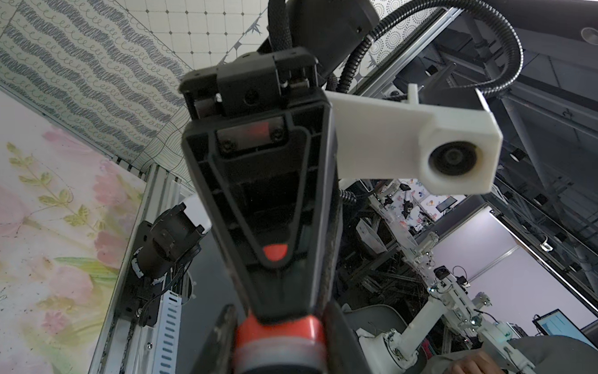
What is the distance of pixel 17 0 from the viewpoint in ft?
1.726

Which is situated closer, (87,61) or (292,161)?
(292,161)

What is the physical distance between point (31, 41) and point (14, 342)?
555 mm

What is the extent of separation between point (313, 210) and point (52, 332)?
0.474m

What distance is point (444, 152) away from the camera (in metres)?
0.144

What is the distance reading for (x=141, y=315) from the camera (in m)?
0.497

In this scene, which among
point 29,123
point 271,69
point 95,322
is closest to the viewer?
point 271,69

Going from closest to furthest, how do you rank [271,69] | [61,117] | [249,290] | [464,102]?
1. [249,290]
2. [271,69]
3. [464,102]
4. [61,117]

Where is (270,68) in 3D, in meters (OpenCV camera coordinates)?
(-0.012, -0.048, 0.124)

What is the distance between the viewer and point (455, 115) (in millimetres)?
139

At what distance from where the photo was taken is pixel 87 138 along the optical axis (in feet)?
2.212

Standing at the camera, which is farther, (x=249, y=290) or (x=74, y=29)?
(x=74, y=29)

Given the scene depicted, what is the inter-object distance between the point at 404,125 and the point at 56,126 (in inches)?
28.73

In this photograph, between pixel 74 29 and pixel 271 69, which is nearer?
pixel 271 69

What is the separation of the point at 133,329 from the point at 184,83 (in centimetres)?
49.4

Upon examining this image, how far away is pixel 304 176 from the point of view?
0.109 meters

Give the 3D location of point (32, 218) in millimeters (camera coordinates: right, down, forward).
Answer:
(-420, 45, 453)

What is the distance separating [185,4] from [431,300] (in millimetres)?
1002

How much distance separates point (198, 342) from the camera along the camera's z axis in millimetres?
572

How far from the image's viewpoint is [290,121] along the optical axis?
0.395ft

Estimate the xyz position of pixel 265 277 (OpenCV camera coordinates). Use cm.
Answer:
(-1.0, 2.4, 8.9)

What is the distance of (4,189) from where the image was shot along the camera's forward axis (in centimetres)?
44.2

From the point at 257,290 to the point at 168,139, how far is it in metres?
0.769
